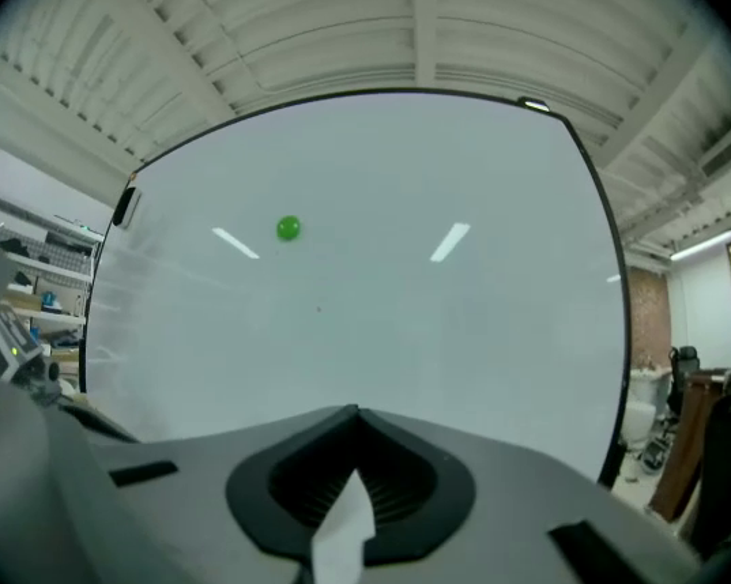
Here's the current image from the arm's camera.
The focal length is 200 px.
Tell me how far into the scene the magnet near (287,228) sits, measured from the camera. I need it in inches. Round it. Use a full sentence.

The magnet near (287,228) is at a depth of 10 inches.

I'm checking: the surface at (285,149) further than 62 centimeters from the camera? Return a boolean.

false

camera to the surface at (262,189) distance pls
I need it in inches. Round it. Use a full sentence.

The distance from the camera to the surface at (262,189) is 11 inches.

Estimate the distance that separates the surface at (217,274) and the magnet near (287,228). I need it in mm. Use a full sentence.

A string stretched from the surface at (217,274) to the magnet near (287,228) would measure 127 millimeters.

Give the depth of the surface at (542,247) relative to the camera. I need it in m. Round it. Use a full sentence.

From where the picture was taken, the surface at (542,247) is about 0.21 meters away.

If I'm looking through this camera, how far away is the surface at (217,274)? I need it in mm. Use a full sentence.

The range from the camera to the surface at (217,274) is 258 millimeters.

